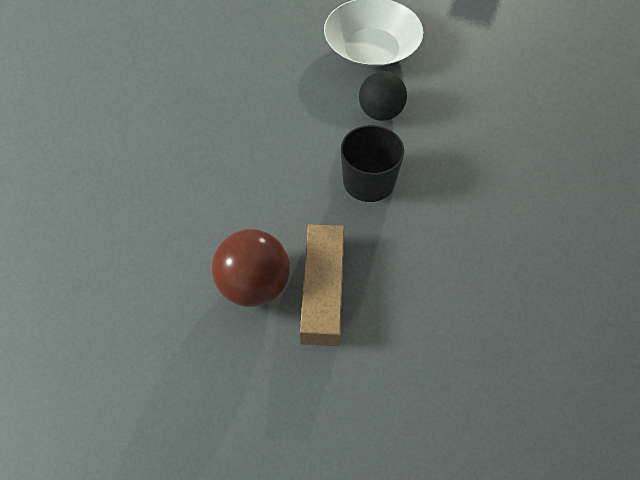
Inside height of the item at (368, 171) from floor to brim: 3.9 cm
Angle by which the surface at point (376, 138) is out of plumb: 4°
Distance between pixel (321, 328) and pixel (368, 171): 16.0 cm
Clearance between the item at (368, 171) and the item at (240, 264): 8.3 cm
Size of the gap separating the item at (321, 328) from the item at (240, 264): 1.1 cm
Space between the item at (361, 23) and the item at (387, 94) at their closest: 1.5 cm
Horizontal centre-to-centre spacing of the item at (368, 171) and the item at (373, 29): 16.1 cm
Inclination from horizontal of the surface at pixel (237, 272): 37°
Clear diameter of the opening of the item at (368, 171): 4.8 cm
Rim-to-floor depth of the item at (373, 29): 2.0 cm
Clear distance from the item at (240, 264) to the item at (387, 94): 15.7 cm
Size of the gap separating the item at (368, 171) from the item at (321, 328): 4.0 cm
